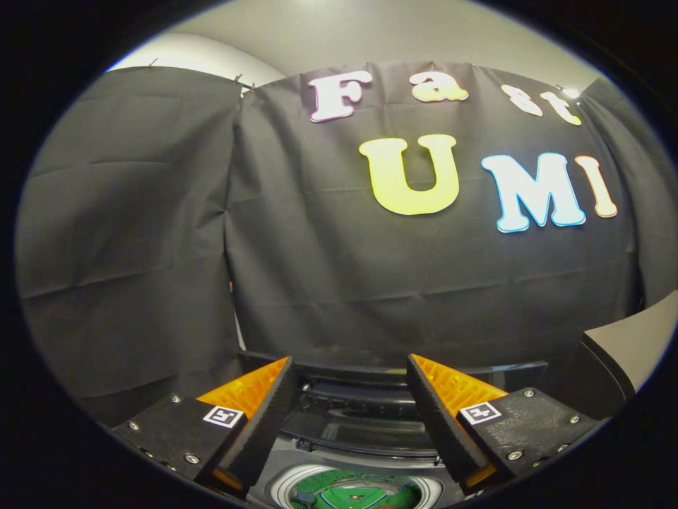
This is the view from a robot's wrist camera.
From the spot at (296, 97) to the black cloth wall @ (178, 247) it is 82.0 cm.
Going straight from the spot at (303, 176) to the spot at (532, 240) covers 78.2 cm.
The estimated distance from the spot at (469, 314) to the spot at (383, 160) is 61.8 cm.
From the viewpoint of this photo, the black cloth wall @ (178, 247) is 53.5 cm away.
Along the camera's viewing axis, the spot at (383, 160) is 69.6 cm out.
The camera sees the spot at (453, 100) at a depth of 62.5 cm.
